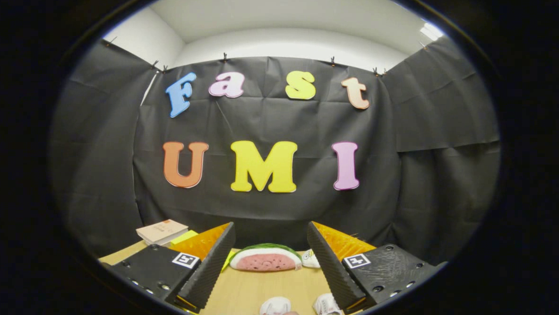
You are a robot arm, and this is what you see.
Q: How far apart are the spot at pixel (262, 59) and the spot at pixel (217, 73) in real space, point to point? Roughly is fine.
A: 32 cm
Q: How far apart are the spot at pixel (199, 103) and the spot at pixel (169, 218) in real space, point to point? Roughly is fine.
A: 84 cm
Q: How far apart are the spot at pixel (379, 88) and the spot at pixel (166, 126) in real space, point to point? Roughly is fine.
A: 156 cm
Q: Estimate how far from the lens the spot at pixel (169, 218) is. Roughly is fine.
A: 67 cm
